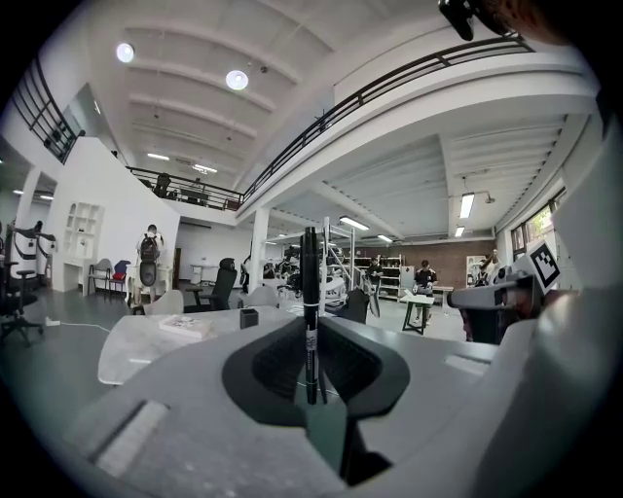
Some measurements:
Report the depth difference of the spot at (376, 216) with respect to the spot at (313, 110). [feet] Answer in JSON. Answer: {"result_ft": 3.6}
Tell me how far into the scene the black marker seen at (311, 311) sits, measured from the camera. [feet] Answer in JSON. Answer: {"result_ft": 0.3}
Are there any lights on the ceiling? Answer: Yes, several are lit
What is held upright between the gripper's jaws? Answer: A black pen or marker
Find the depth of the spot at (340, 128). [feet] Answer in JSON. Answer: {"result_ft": 4.8}
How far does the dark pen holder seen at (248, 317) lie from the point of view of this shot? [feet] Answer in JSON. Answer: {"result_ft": 2.5}
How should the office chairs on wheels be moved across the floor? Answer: Roll them gently by the backrest
